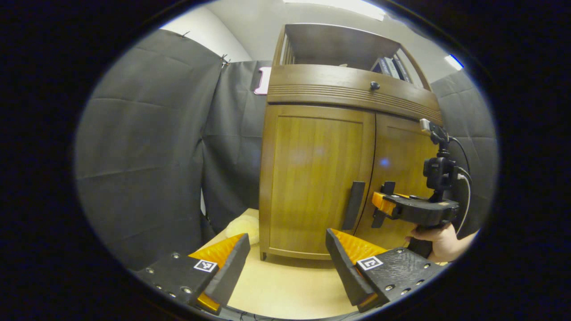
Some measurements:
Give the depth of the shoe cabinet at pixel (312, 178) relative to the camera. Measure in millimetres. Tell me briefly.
Roughly 331mm.
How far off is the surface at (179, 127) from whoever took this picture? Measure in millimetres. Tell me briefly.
650mm or so.
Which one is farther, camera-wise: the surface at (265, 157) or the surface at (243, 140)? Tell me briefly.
the surface at (243, 140)
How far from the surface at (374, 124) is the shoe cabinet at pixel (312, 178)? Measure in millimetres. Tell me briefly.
~221mm
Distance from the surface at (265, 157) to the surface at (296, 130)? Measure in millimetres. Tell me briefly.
Roughly 105mm.
